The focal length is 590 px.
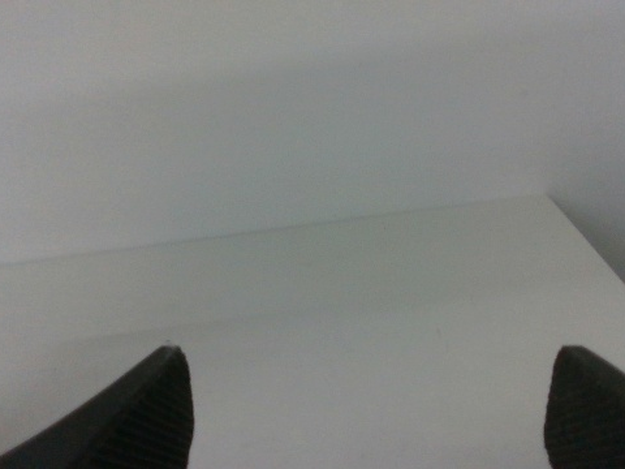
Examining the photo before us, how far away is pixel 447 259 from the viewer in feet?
1.78

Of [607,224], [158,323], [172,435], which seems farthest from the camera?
[607,224]

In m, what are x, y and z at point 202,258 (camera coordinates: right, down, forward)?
(-0.110, 0.024, 0.596)

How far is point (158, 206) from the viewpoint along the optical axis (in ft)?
2.12

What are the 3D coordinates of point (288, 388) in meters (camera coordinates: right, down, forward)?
(-0.017, 0.107, 0.411)

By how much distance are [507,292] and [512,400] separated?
130 mm

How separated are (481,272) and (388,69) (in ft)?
0.74

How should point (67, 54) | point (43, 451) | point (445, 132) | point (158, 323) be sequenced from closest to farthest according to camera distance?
point (43, 451) → point (158, 323) → point (67, 54) → point (445, 132)

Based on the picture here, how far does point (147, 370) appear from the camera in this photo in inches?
4.08

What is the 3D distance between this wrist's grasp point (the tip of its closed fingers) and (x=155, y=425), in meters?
0.04

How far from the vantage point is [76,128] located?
0.61m

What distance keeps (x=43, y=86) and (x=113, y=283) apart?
0.665 feet

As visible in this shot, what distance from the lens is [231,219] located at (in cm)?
65.6

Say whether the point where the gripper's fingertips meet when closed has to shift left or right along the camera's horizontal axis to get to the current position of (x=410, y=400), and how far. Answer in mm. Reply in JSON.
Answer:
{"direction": "right", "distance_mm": 52}

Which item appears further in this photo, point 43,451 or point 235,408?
point 235,408

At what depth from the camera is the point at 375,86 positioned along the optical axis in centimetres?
59.6

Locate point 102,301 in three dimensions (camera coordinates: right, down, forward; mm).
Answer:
(-192, 61, 551)

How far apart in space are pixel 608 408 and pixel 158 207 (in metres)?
0.60

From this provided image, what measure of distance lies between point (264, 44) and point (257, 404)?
1.133 feet

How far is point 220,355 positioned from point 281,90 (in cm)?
27.8

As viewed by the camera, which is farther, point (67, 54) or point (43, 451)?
point (67, 54)

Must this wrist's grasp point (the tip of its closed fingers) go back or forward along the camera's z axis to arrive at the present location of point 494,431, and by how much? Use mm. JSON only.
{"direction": "forward", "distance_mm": 231}

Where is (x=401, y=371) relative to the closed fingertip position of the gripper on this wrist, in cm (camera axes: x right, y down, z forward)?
(5.0, 6.5, 29.2)

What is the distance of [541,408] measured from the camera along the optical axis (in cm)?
36.1

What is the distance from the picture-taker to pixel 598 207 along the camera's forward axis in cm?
65.0

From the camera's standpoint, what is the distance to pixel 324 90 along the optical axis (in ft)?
1.96

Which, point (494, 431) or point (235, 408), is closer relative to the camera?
point (494, 431)
